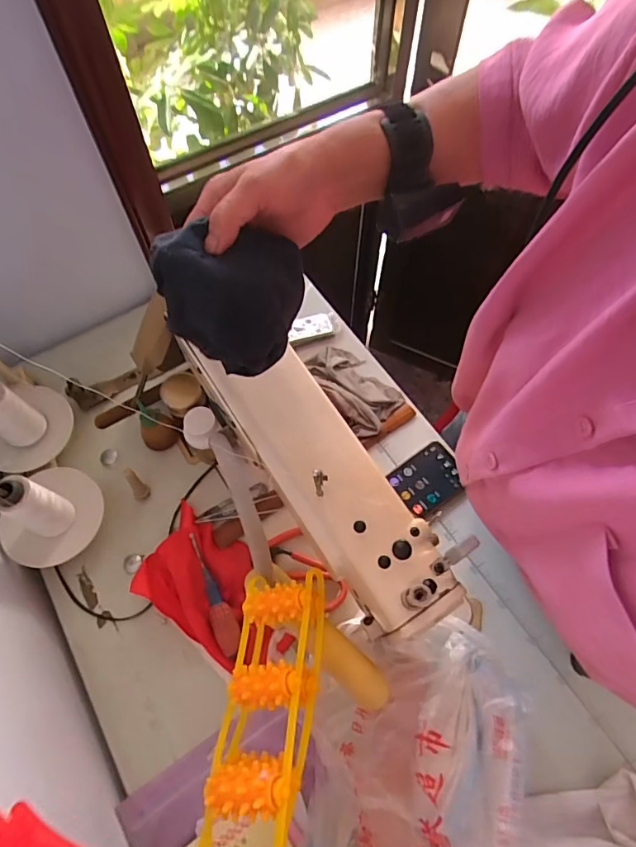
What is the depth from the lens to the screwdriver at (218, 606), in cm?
57.8
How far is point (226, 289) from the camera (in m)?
0.356
